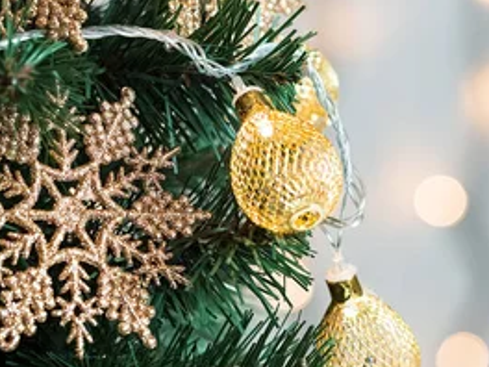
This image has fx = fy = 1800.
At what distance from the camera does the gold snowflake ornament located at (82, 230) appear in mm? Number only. 597
